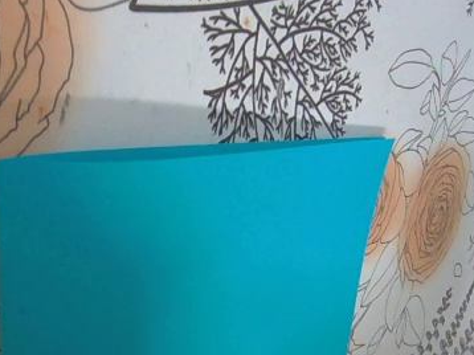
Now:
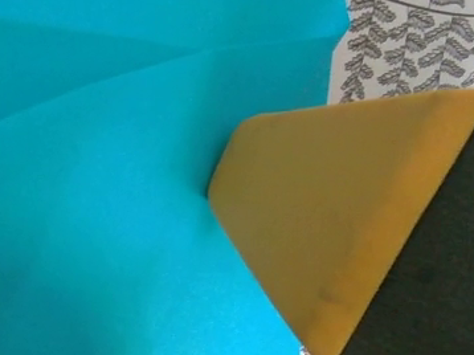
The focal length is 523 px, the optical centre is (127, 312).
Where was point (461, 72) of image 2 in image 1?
out of view
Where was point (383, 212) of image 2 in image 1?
out of view
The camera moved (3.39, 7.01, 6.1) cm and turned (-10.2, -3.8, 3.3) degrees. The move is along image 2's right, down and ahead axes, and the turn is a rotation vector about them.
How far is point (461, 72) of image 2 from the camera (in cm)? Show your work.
Same point in image 1: out of view, so can't triangulate
Estimated depth ≈ 13.1 cm
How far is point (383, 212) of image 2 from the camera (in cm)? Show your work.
Same point in image 1: out of view, so can't triangulate
Estimated depth ≈ 6.0 cm
